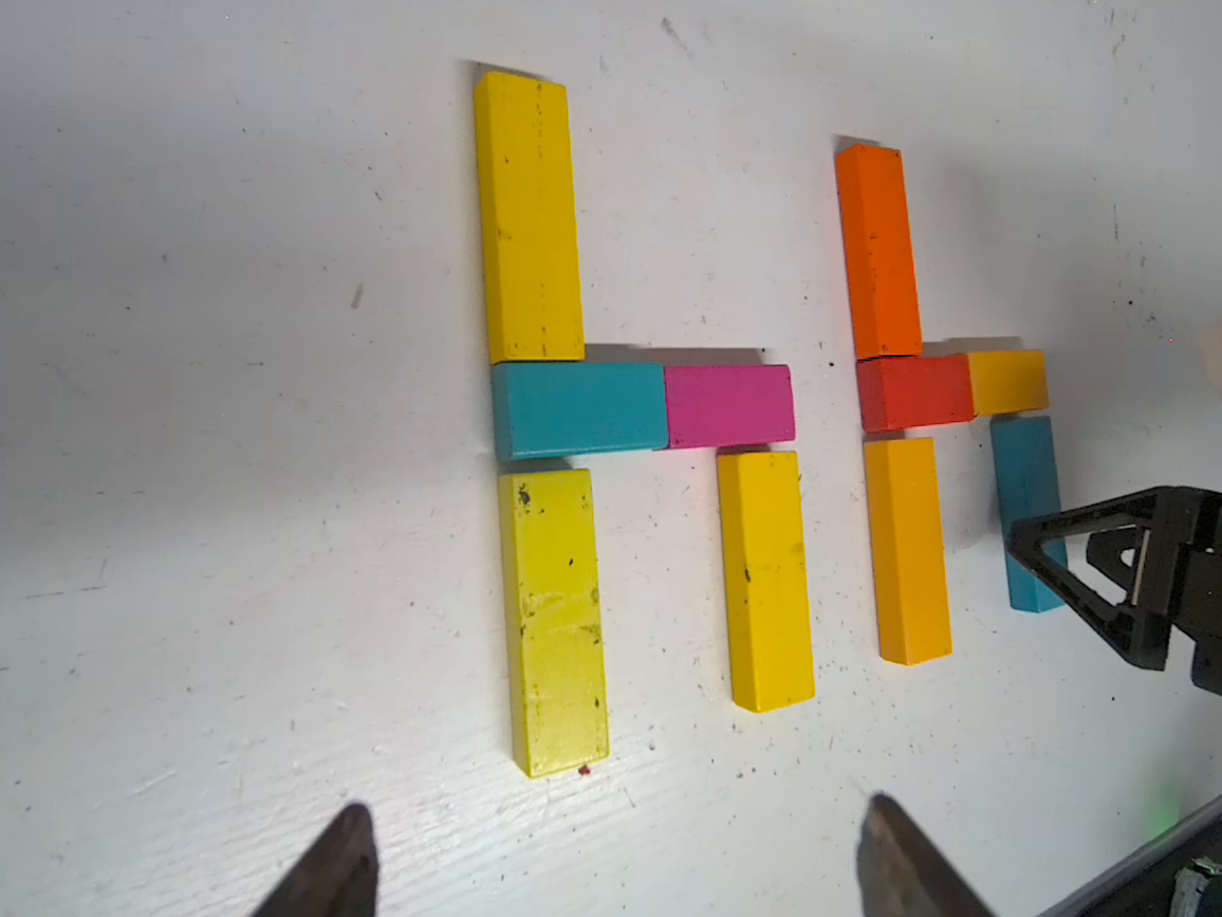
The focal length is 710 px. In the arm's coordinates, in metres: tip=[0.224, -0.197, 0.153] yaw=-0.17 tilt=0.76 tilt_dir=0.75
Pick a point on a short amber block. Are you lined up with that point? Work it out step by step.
Short amber block: at (1008, 379)
Going straight down, the gripper lands at: (386, 657)
Offset right in the picture ~ 0.292 m
Offset up in the picture ~ 0.101 m
Picture right, in the arm's axes = (cos(yaw), sin(yaw)) = (cos(-0.17), sin(-0.17)) = (0.986, -0.169)
Picture up, in the arm's axes = (-sin(yaw), cos(yaw)) = (0.169, 0.986)
Move = offset right * picture right + offset up * picture up = 0.292 * (0.986, -0.169) + 0.101 * (0.169, 0.986) = (0.305, 0.050) m
New position = tip + move = (0.224, -0.197) + (0.305, 0.050) = (0.529, -0.147) m
Distance to move = sqrt(0.305**2 + 0.050**2) = 0.309 m
Lined up (within 0.02 m)? 0.309 >= 0.02, so no
